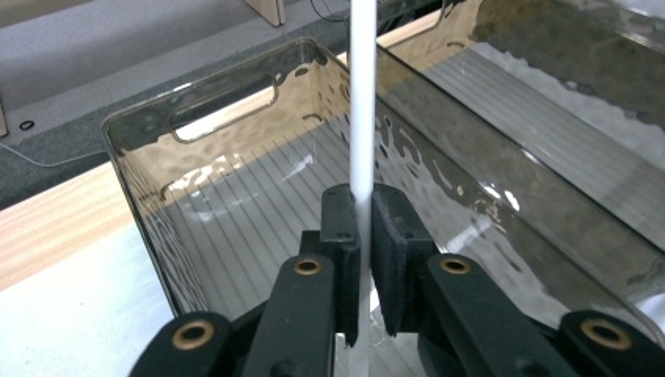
1. Can you tell me which is farther away, the surface at <551, 200> or the surface at <49, 197>? Tell me briefly.
The surface at <49, 197> is further away.
2. From the surface at <614, 165>, how far is the surface at <143, 77>? Roughly is fine. Tell me briefly.
About 165 cm, straight-line.
3. Which sits further from the lens, the surface at <143, 77> or the surface at <614, 165>? Tell me briefly.
The surface at <143, 77>, I'd say.
4. dist the surface at <380, 330> to the surface at <58, 272>? Roughly is fine. Tell me briefly.
About 22 cm apart.
5. Depth check: which is nearer the camera, the surface at <68, 126> or the surface at <380, 330>? Tell me briefly.
The surface at <380, 330> is the nearer one.
6. Camera-to-surface at <58, 272> range? Roughly is fine. Tell me briefly.
I'd estimate 23 cm.
